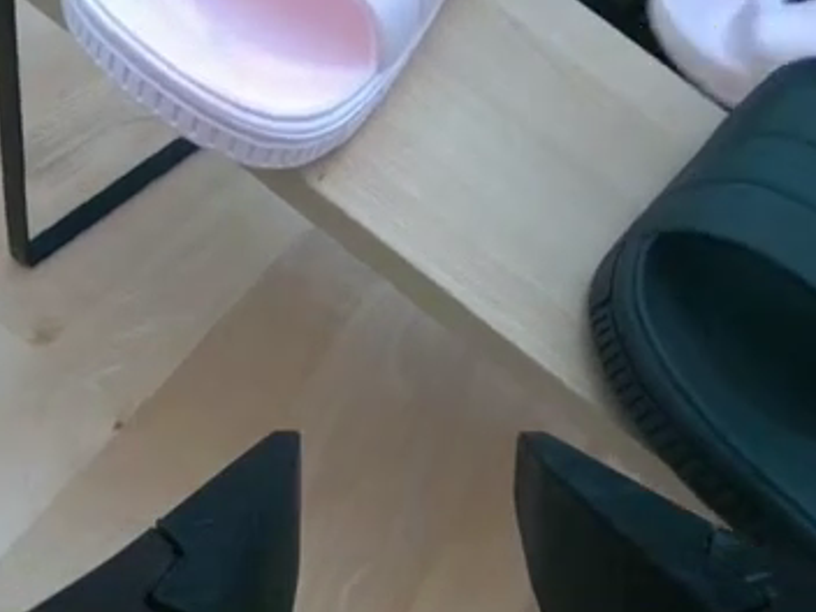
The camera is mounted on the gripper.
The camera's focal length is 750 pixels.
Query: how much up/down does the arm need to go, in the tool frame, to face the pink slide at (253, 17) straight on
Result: Up: 69 mm
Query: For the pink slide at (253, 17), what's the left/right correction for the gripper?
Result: Left: 37 mm
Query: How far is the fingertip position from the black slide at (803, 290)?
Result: Approximately 145 mm
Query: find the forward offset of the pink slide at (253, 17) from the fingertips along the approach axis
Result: Approximately 127 mm
